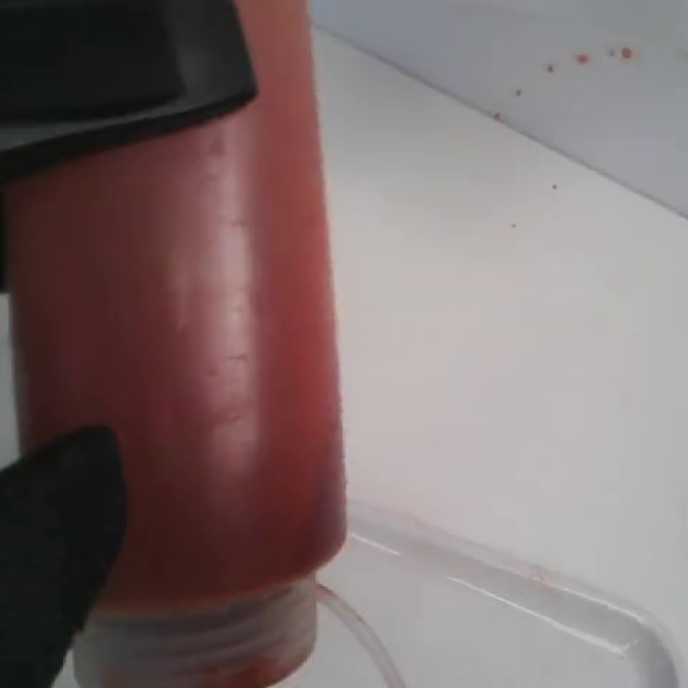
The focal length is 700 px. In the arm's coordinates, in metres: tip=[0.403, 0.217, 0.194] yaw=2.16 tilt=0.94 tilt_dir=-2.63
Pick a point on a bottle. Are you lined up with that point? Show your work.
Bottle: at (169, 271)
Going straight down, the gripper lands at: (335, 670)
Error right in the image ≈ -0.042 m
Error up in the image ≈ 0.032 m
Image right, in the arm's axes = (cos(yaw), sin(yaw)) = (cos(2.16), sin(2.16)) = (-0.556, 0.831)
Image up, in the arm's axes = (-sin(yaw), cos(yaw)) = (-0.831, -0.556)
Move = error right × image right + error up × image up = -0.042 × (-0.556, 0.831) + 0.032 × (-0.831, -0.556) = (-0.003, -0.053) m
New position = tip + move = (0.403, 0.217) + (-0.003, -0.053) = (0.400, 0.164) m
Length of the move = √((-0.003)² + (-0.053)²) = 0.053 m
Lined up (within 0.02 m)? 0.053 ≥ 0.02, so no
